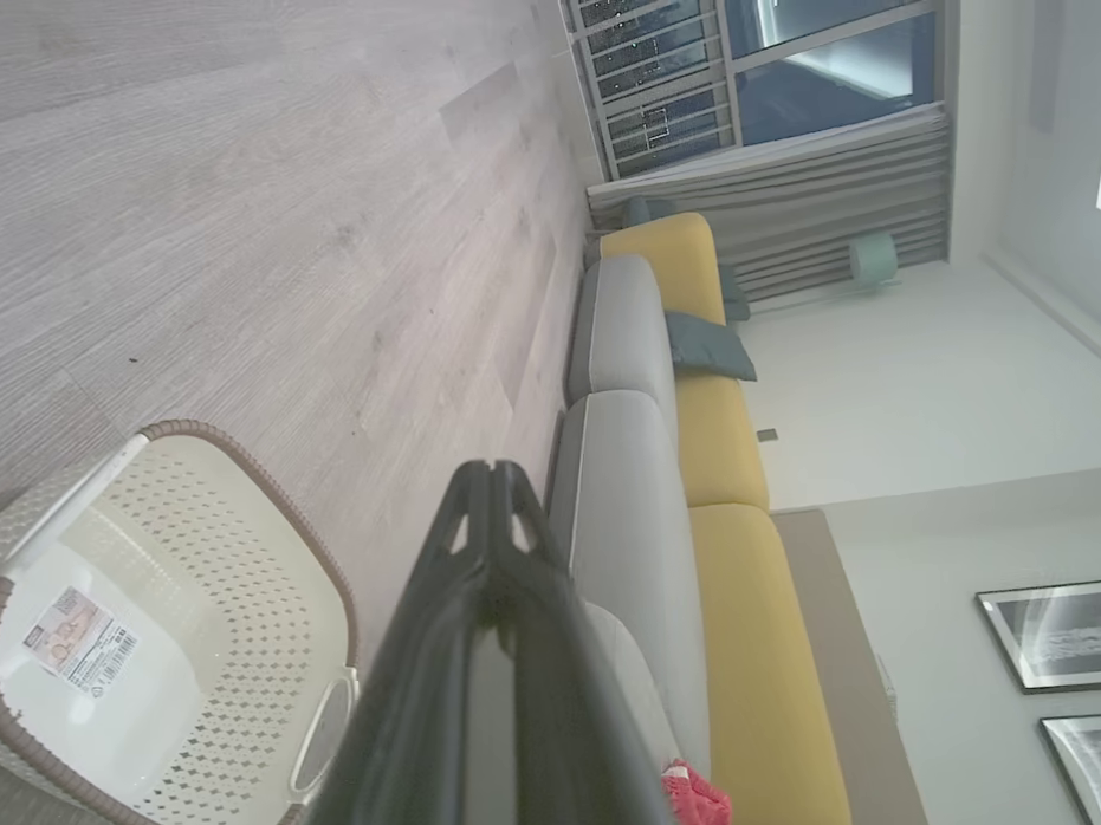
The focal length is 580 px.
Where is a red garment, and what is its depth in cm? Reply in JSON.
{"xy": [701, 805], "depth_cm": 65.5}
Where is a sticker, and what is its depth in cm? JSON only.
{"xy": [81, 642], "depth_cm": 45.9}
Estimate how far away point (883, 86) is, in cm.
354.3
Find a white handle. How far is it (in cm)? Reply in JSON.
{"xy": [344, 677], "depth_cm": 53.4}
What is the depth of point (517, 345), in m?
1.798
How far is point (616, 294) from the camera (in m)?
2.671
